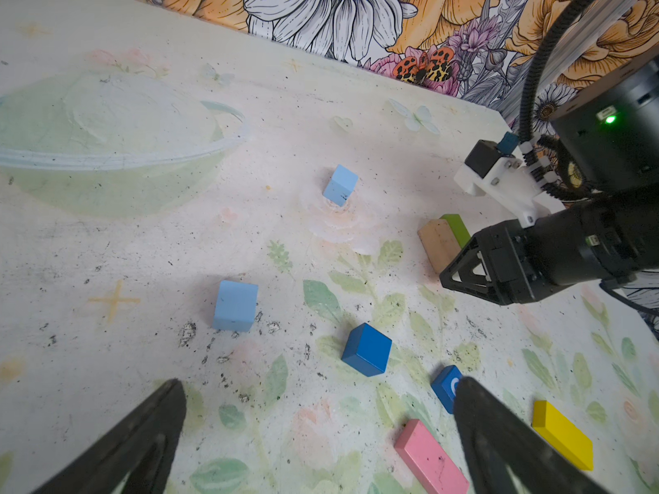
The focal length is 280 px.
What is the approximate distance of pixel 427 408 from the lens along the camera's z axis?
0.275 metres

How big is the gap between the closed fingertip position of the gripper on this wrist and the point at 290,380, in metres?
0.155

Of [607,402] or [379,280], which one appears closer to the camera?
[379,280]

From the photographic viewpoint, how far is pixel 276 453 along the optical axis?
0.211 m

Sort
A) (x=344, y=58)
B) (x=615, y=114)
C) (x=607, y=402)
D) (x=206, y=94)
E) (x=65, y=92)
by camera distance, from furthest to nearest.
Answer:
(x=344, y=58) → (x=607, y=402) → (x=206, y=94) → (x=65, y=92) → (x=615, y=114)

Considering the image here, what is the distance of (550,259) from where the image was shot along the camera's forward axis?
0.232 meters

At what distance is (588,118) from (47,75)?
0.473 meters

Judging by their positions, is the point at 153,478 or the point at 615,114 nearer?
the point at 153,478

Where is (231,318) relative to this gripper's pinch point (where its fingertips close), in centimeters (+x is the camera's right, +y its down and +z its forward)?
(-7.2, 0.3, 11.7)

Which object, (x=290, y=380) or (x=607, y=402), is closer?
(x=290, y=380)

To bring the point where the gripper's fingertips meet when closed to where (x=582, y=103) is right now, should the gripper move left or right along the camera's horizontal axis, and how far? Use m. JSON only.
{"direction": "right", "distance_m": 0.158}

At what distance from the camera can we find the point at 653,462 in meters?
0.360

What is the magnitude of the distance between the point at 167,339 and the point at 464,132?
63.5 centimetres

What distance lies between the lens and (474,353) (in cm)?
32.8

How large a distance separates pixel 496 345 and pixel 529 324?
0.083 metres

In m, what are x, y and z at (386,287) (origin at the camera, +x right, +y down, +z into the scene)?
(0.064, 0.043, 0.322)

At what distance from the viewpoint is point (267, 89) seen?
0.406 metres

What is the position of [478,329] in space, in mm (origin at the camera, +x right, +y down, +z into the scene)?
(182, 93, 348)

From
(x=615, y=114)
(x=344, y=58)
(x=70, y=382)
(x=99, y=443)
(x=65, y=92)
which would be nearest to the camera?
(x=99, y=443)

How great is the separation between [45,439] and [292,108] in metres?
0.404

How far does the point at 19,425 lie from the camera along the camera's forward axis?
0.542 feet

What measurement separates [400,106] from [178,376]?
1.787 ft

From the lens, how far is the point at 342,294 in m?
0.295

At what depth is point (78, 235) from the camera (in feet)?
0.730

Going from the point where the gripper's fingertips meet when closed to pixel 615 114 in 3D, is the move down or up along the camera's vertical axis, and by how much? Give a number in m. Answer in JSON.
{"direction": "up", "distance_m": 0.119}

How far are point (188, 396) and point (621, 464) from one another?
1.565ft

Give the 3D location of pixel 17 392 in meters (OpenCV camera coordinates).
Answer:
(-0.195, 0.085, 0.171)
